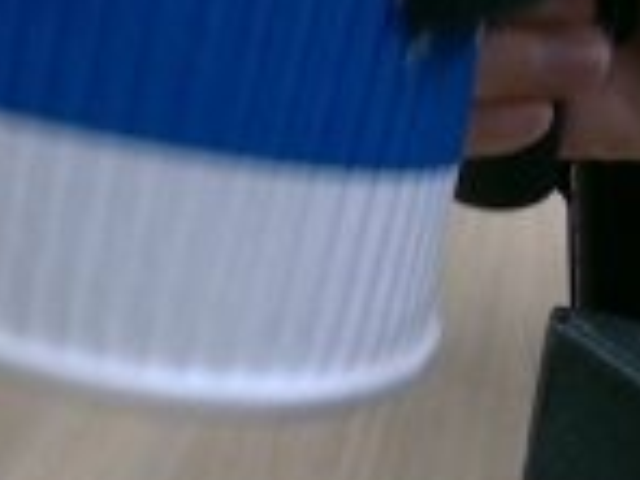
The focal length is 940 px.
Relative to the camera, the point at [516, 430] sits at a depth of thirty-two centimetres.
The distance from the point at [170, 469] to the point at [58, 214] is eighteen centimetres.
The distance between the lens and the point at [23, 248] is seven centimetres.
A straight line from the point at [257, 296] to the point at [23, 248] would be two centimetres long.
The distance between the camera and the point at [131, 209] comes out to seven centimetres.
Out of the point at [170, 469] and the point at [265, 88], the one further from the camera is the point at [170, 469].
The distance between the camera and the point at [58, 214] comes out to seven centimetres.
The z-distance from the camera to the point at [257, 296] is eight centimetres.
